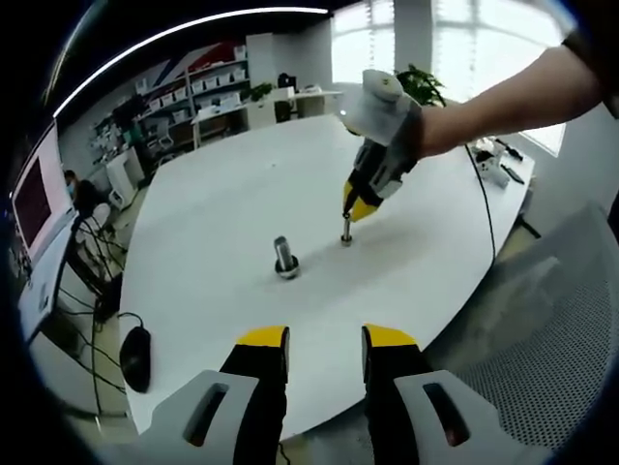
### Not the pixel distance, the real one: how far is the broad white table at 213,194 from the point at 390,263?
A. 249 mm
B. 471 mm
B

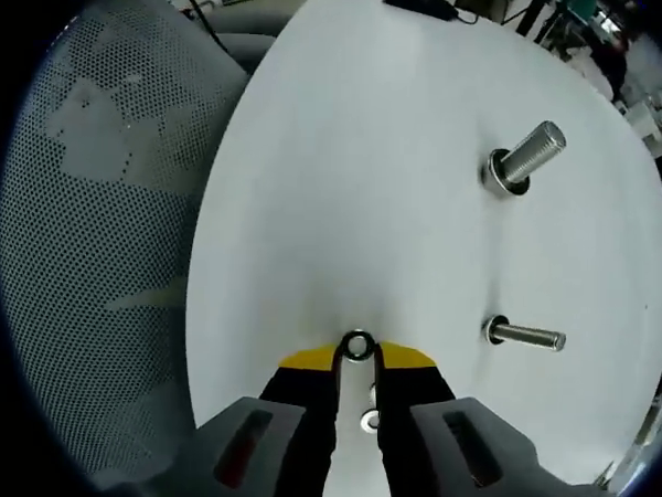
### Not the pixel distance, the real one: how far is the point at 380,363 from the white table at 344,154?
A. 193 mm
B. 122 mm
B

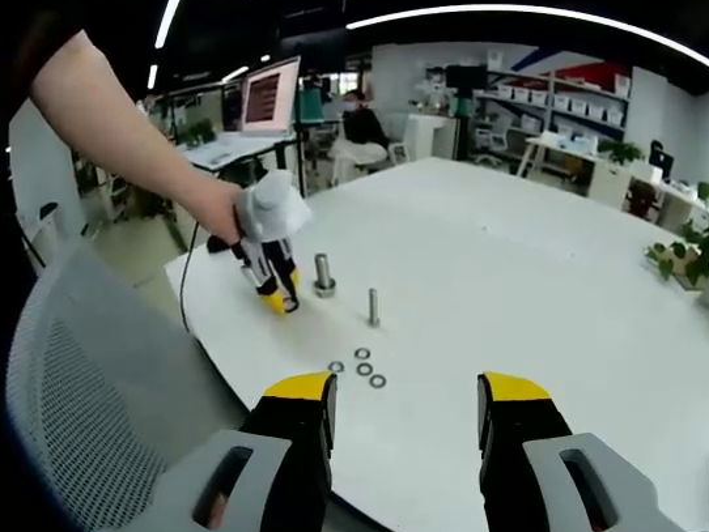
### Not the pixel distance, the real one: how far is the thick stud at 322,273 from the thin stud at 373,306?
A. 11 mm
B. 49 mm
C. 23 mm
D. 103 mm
D

